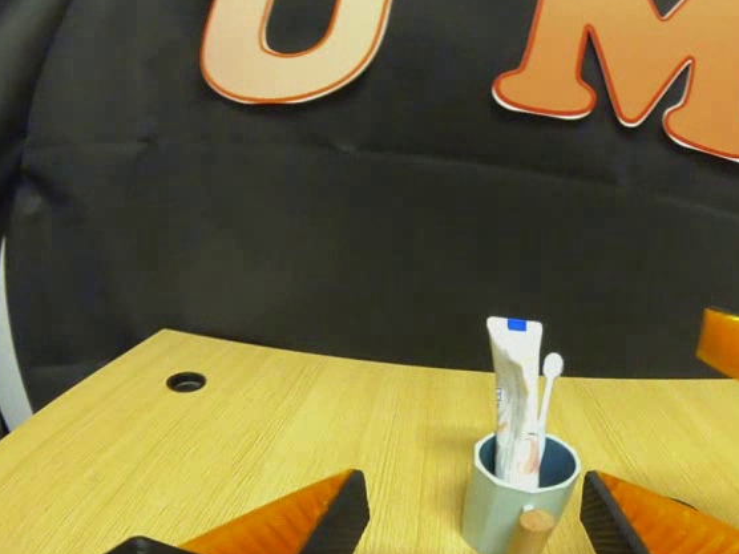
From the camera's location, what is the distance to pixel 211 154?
52.9 cm

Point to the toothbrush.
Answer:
(546, 395)

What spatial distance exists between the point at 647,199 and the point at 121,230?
0.763 m

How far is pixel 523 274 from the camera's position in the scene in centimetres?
51.1

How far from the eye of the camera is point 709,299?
0.473 meters

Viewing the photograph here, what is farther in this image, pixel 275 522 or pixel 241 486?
pixel 241 486

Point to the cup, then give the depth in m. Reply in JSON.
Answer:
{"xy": [504, 508], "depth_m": 0.221}

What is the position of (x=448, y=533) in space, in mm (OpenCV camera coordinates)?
(50, 232, 278)

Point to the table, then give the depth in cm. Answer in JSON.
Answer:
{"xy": [291, 428], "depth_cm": 42.6}

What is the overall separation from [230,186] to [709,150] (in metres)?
0.627

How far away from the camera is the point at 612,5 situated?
354mm

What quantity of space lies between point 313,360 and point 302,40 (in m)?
0.481

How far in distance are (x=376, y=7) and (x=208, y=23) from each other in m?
0.245

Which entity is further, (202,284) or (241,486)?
(202,284)

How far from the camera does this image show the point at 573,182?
45.4 centimetres

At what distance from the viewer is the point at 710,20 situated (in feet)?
1.052

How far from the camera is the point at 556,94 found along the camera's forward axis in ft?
1.361

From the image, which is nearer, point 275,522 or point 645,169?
point 275,522

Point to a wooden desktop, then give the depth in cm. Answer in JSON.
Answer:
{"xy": [132, 441], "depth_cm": 37.0}

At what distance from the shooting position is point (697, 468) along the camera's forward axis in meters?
0.306

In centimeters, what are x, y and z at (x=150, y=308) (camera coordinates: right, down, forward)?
(-36.7, 5.4, 63.7)
